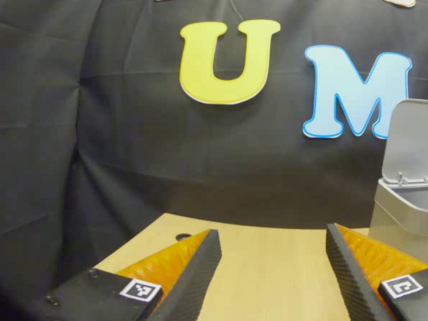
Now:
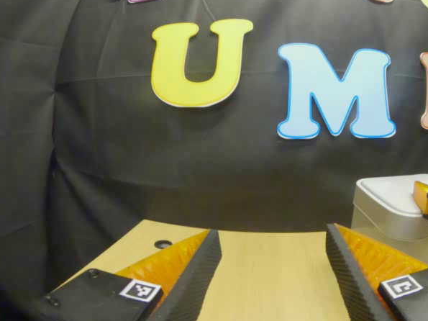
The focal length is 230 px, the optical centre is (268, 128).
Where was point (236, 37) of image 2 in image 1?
[264, 37]
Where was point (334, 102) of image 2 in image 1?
[358, 103]
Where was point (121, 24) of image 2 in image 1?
[148, 21]
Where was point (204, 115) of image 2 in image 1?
[231, 112]
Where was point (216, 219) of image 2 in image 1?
[238, 214]
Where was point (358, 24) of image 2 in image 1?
[381, 27]
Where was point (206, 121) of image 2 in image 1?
[232, 118]
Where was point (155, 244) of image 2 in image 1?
[176, 237]
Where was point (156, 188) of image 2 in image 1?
[180, 183]
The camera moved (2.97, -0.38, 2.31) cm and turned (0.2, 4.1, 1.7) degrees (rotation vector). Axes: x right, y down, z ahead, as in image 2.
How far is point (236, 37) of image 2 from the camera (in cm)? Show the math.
In image 1: (264, 37)
Lens distortion: too large to triangulate
Depth by eye ≈ 70.4 cm
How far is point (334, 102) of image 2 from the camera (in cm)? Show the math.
In image 1: (358, 103)
Lens distortion: too large to triangulate
Depth by eye ≈ 70.3 cm
